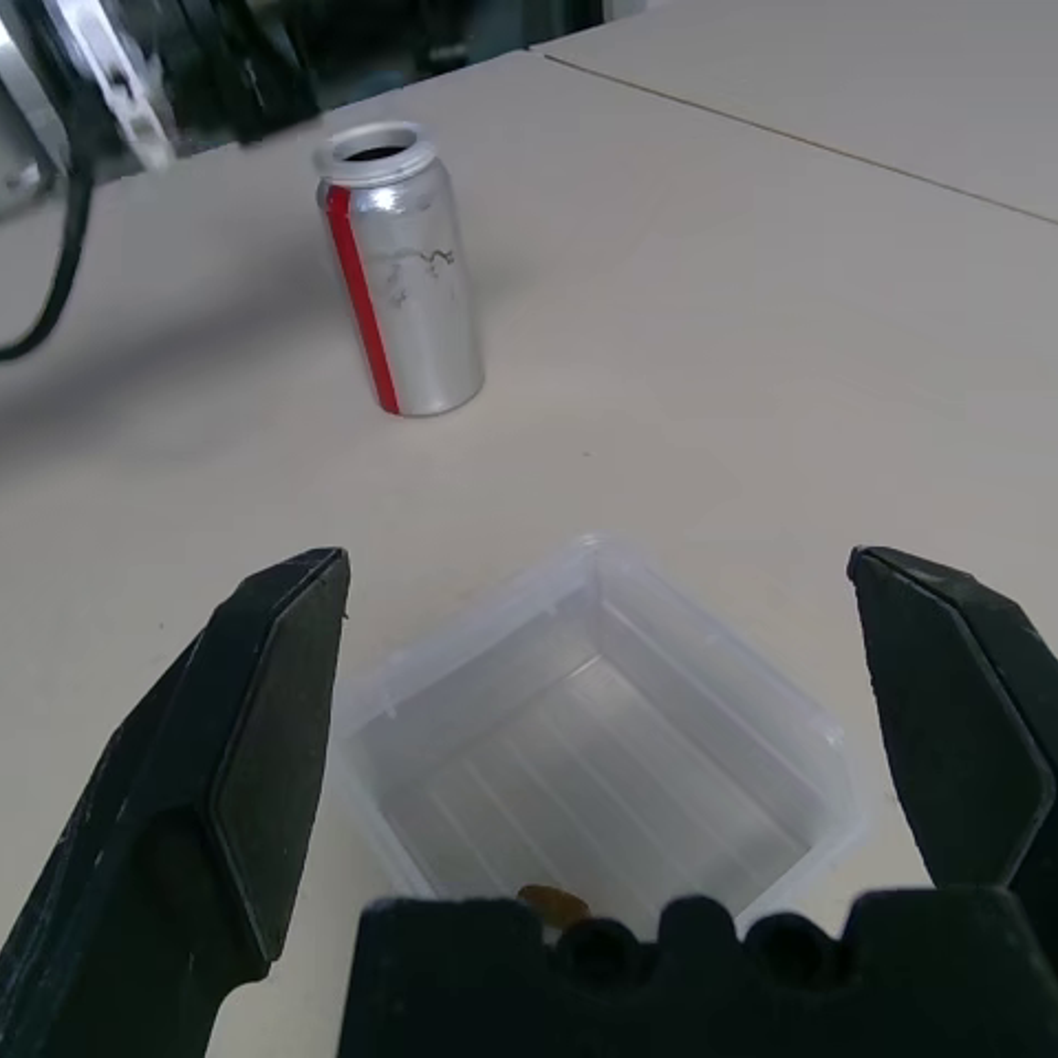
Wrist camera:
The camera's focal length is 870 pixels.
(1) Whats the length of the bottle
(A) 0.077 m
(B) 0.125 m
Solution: (B)
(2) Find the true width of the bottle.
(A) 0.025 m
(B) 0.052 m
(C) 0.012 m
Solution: (B)
